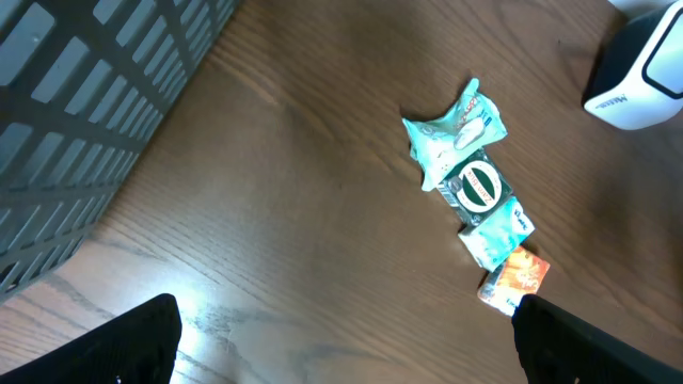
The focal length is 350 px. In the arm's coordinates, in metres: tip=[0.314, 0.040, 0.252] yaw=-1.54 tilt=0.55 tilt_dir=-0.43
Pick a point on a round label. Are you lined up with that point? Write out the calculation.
Round label: pixel (480, 193)
Spot straight below the gripper: (273, 233)
Offset right in the image ≈ 0.217 m
Offset up in the image ≈ 0.043 m
Image right, in the arm's axes = (cos(yaw), sin(yaw)) = (cos(-1.54), sin(-1.54)) = (0.031, -1.000)
Image up, in the arm's axes = (-sin(yaw), cos(yaw)) = (1.000, 0.031)
Move = offset right × image right + offset up × image up = 0.217 × (0.031, -1.000) + 0.043 × (1.000, 0.031) = (0.050, -0.216) m
Goal = tip + move = (0.314, 0.040) + (0.050, -0.216) = (0.364, -0.176) m
Length of the move = √(0.050² + (-0.216)²) = 0.222 m
Lined up (within 0.02 m)? 0.222 ≥ 0.02, so no
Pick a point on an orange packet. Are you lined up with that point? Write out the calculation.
Orange packet: pixel (515, 278)
Spot straight below the gripper: (273, 233)
Offset right in the image ≈ 0.262 m
Offset up in the image ≈ -0.050 m
Image right, in the arm's axes = (cos(yaw), sin(yaw)) = (cos(-1.54), sin(-1.54)) = (0.031, -1.000)
Image up, in the arm's axes = (-sin(yaw), cos(yaw)) = (1.000, 0.031)
Move = offset right × image right + offset up × image up = 0.262 × (0.031, -1.000) + (-0.050) × (1.000, 0.031) = (-0.042, -0.264) m
Goal = tip + move = (0.314, 0.040) + (-0.042, -0.264) = (0.272, -0.224) m
Length of the move = √((-0.042)² + (-0.264)²) = 0.267 m
Lined up (within 0.02 m)? 0.267 ≥ 0.02, so no
